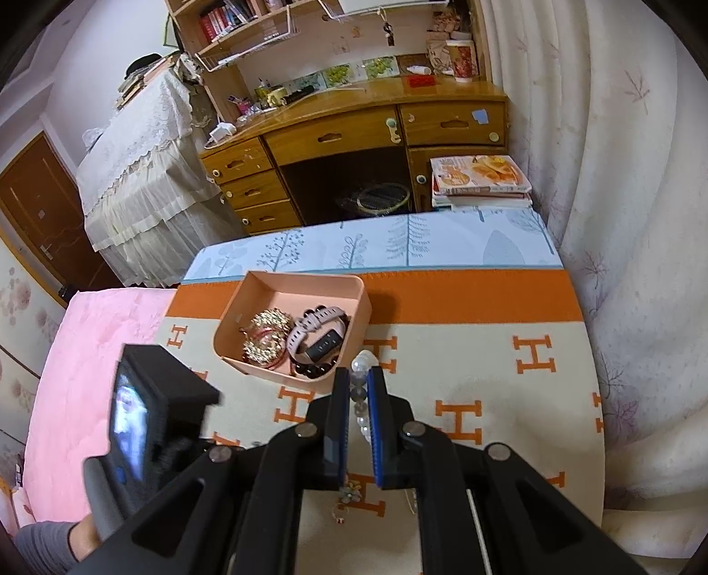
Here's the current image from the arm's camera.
closer one (pixel column 353, row 199, pixel column 553, row 378):
Pixel column 553, row 378.
estimated depth of pixel column 368, row 280:
36.2 cm.
camera range gap pixel column 501, row 233 over pixel column 548, row 264:
5.3 cm.
pixel column 439, row 124 observed depth:
73.5 cm.
